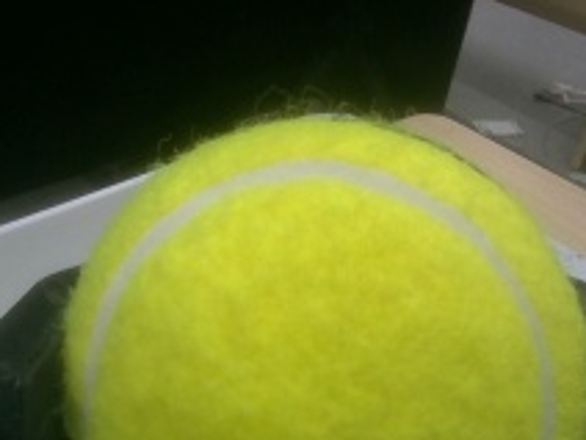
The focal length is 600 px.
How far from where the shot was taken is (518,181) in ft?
1.50

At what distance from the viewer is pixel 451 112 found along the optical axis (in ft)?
6.34

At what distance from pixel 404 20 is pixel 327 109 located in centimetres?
31.7

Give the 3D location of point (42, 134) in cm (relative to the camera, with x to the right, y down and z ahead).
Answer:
(-49.3, -16.9, 116.5)

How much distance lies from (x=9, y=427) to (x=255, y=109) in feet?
4.58

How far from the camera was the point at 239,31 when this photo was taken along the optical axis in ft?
4.18

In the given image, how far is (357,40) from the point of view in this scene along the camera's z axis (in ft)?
4.60

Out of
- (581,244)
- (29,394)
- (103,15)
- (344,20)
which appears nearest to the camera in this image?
(29,394)

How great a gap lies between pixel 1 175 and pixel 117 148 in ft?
0.80

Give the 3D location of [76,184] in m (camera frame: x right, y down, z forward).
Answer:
(-0.469, -0.077, 1.276)

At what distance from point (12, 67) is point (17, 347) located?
1.12 m

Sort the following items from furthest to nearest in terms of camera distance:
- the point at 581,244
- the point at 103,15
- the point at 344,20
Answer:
the point at 344,20 → the point at 103,15 → the point at 581,244

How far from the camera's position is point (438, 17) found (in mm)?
1263

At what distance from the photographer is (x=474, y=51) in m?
2.31

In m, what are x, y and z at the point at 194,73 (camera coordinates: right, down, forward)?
(-0.209, -0.308, 1.281)

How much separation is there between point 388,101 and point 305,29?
25.9cm

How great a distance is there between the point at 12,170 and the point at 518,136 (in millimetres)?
1381

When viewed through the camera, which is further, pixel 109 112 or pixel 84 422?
pixel 109 112

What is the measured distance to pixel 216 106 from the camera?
1.36 meters

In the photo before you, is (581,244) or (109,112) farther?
(109,112)

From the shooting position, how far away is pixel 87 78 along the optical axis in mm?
1148

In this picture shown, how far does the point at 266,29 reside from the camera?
130.8 cm

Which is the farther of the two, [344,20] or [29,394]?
[344,20]
